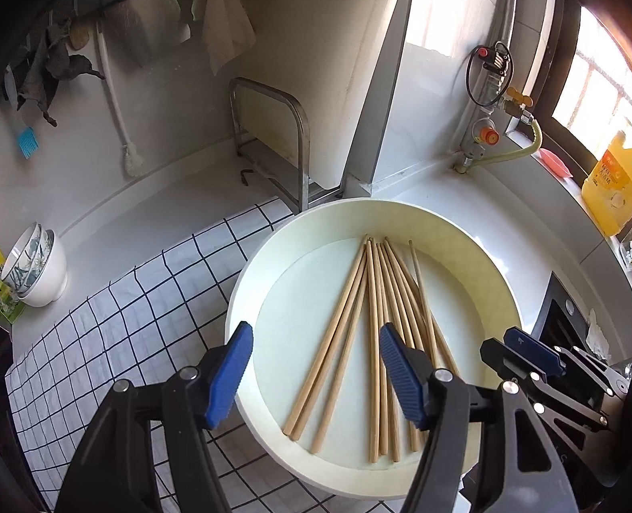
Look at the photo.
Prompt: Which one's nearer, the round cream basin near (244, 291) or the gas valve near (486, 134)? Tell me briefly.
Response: Pretty sure it's the round cream basin.

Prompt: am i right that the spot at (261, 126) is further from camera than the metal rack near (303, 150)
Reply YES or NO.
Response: YES.

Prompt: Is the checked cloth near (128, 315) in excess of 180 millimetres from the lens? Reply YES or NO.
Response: YES.

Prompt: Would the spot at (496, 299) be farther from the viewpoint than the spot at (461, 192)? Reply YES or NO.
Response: NO.

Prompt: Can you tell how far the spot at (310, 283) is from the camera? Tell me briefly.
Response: Approximately 263 millimetres.

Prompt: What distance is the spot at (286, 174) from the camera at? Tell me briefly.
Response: 370 millimetres, roughly.

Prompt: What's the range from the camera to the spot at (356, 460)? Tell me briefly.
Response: 161 millimetres.

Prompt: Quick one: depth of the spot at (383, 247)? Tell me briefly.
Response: 291 millimetres or so.

